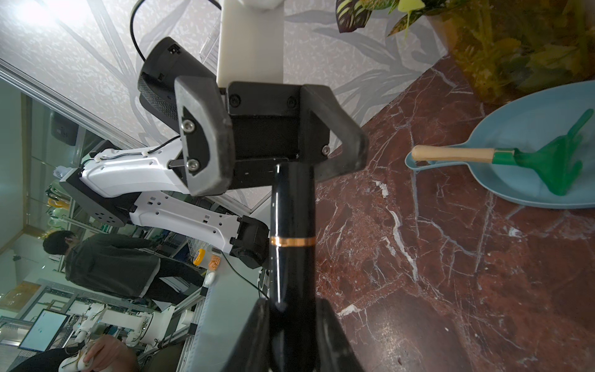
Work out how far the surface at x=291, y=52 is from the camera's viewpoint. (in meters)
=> Estimated at 0.521 meters.
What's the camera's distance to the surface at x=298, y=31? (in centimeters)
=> I'd say 49.2 centimeters.
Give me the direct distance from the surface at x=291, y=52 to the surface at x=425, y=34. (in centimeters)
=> Looks like 31.1 centimeters.
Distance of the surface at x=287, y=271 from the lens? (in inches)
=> 3.2 inches from the camera.
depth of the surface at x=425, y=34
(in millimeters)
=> Estimated at 481 millimeters.
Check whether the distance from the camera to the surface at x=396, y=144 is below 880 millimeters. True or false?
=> True
